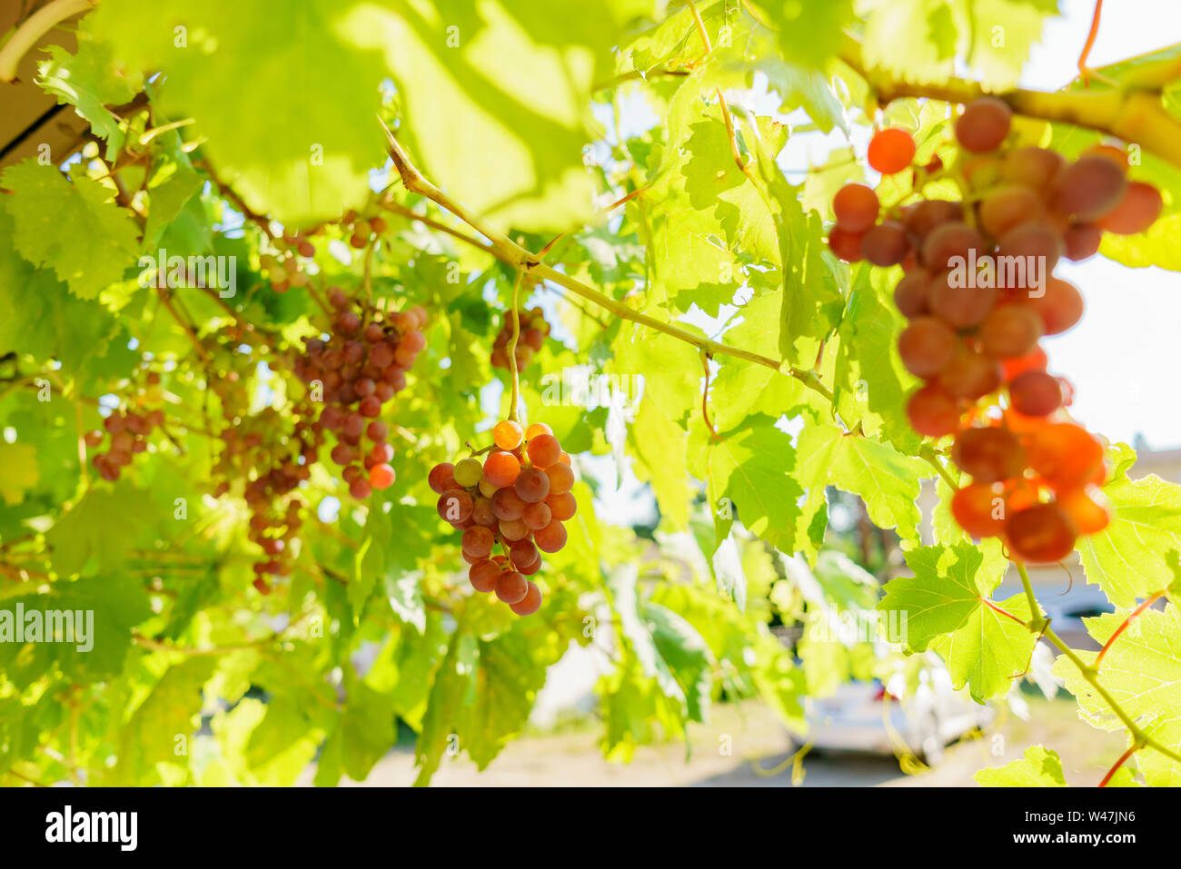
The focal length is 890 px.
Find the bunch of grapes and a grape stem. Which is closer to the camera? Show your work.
Bunch of grapes: pixel (999, 317), depth ≈ 29.4 cm
Grape stem: pixel (514, 347), depth ≈ 47.2 cm
Depths: 29.4 < 47.2
Closer to the camera: bunch of grapes
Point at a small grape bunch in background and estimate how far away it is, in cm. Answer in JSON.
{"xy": [362, 384], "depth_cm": 69.9}
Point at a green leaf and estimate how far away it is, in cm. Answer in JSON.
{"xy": [877, 361], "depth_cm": 43.1}
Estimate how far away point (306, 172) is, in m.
0.297
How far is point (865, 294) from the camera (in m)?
0.442
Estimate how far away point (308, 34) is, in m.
0.291
